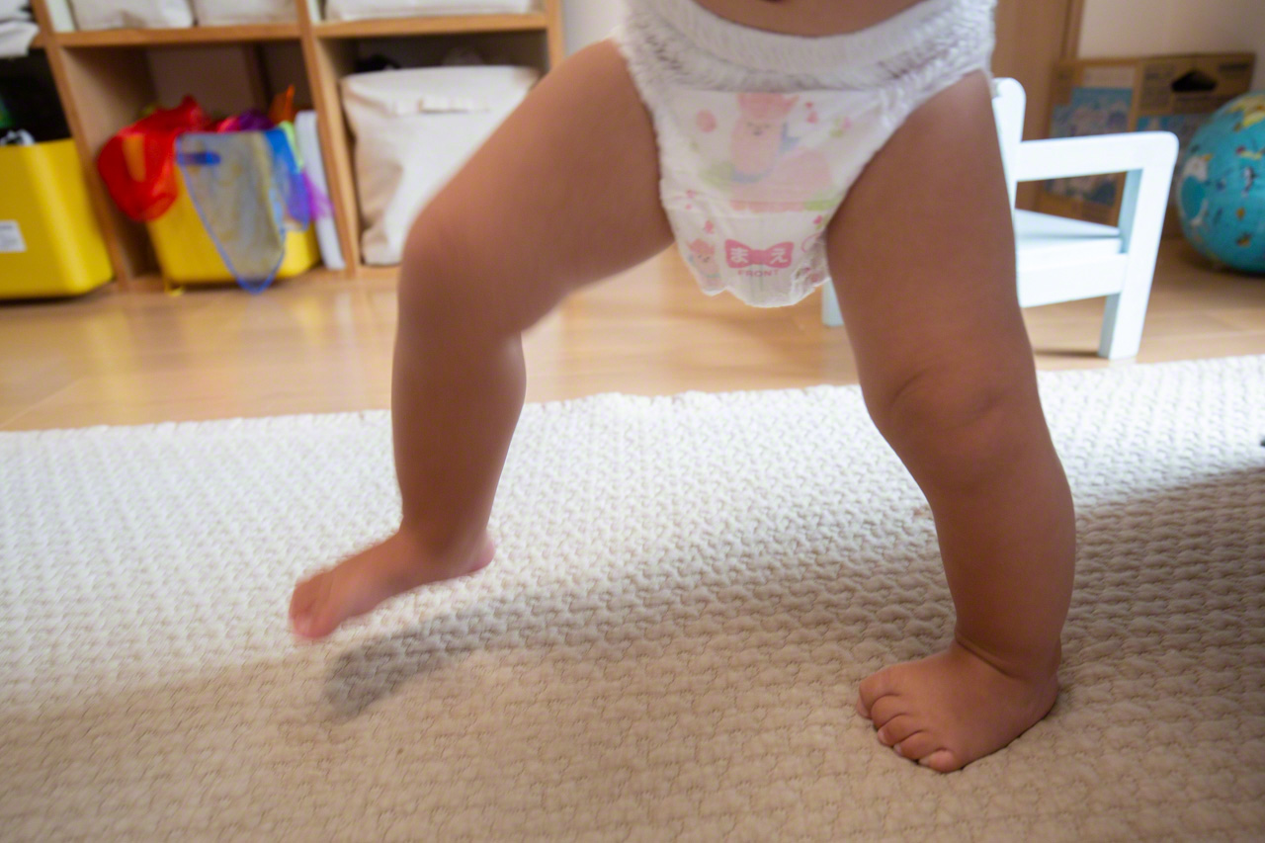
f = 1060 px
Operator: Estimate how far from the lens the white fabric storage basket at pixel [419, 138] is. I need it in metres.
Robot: around 1.62 meters
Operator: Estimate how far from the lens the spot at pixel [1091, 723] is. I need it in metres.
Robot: around 0.73 meters
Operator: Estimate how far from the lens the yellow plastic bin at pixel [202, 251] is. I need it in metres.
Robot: around 1.63 meters
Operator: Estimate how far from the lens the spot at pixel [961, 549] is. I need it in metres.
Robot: around 0.72 meters
